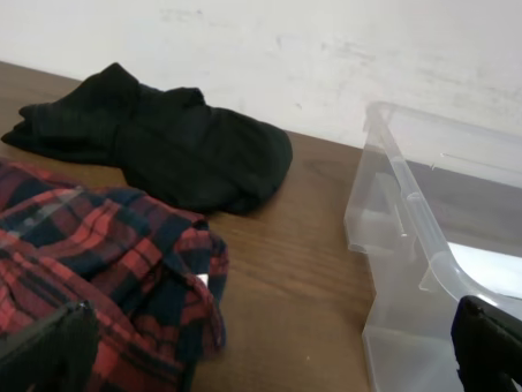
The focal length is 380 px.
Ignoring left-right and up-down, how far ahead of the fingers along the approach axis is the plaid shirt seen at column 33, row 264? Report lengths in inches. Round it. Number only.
4
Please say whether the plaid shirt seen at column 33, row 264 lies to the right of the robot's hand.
no
